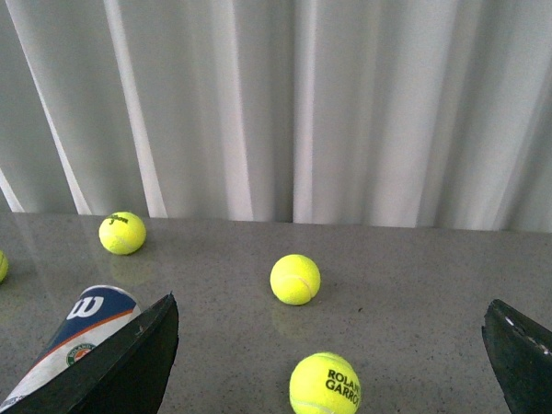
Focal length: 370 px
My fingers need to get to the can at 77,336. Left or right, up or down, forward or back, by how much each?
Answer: Left: 22.3 cm / down: 20.5 cm / forward: 17.9 cm
